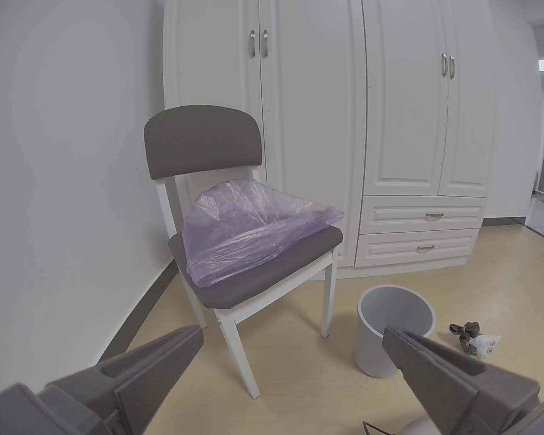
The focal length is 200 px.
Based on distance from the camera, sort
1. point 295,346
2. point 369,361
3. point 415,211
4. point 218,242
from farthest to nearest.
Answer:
point 415,211
point 295,346
point 369,361
point 218,242

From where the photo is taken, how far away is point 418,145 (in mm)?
693

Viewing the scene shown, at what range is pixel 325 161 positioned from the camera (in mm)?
757

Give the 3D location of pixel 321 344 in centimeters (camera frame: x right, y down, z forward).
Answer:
(17.2, 45.7, 62.4)

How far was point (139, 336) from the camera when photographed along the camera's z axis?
68.7 cm

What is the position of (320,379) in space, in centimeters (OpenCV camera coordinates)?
(14.2, 50.7, 49.8)

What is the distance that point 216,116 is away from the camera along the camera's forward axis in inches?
23.67

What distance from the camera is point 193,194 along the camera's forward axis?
2.745ft

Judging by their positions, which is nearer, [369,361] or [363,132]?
[369,361]

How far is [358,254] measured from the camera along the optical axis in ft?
2.945

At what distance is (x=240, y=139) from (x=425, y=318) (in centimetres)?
81.6

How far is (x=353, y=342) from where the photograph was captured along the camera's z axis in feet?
1.990

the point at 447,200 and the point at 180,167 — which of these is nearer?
the point at 180,167

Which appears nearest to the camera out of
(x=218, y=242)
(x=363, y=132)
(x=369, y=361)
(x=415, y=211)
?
(x=218, y=242)

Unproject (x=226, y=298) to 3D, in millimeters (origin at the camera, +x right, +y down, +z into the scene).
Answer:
(-76, 130, 306)

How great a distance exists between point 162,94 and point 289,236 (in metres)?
1.185

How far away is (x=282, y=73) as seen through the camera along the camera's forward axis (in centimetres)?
64.9

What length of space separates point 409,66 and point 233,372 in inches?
51.86

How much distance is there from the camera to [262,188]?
56.4 cm

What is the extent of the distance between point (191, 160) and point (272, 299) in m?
0.450

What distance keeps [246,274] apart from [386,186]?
2.362 feet

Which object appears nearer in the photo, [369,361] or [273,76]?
[369,361]

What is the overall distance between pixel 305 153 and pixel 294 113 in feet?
0.511
